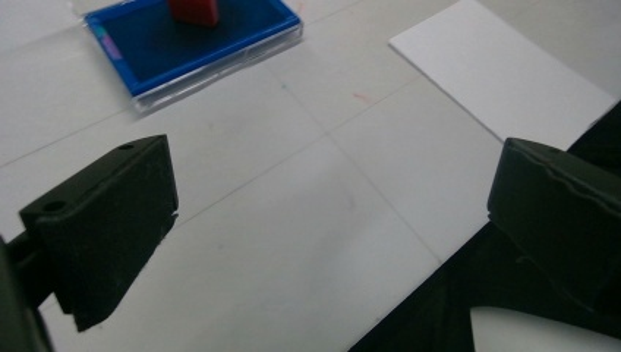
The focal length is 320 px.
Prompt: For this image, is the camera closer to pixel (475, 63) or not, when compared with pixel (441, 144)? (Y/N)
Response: N

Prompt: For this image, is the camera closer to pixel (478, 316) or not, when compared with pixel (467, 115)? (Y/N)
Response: Y

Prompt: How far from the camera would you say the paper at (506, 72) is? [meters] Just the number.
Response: 0.254

